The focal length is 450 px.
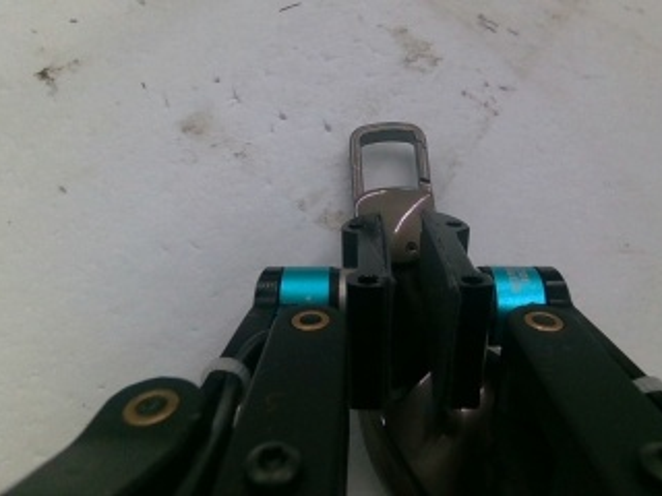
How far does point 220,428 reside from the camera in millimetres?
62

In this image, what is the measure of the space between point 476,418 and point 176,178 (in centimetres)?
9.9

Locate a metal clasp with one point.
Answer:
[394, 187]

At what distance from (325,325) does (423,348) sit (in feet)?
0.091

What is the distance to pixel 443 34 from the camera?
154mm

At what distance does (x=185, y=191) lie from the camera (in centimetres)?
12.8

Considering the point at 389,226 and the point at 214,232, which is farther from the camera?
the point at 214,232

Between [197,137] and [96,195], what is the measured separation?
0.032 meters

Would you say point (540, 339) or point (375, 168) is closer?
point (540, 339)

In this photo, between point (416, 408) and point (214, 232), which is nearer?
point (416, 408)

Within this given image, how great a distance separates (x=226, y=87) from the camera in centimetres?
14.4

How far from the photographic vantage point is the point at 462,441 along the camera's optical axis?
8.3 centimetres

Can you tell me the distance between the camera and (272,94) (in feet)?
0.468

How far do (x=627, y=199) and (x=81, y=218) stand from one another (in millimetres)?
154

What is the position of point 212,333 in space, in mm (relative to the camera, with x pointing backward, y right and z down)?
(-110, -28, 21)

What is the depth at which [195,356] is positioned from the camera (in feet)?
0.355

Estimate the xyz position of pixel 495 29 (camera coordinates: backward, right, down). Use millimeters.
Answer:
(-156, 59, -78)

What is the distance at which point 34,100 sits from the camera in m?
0.141
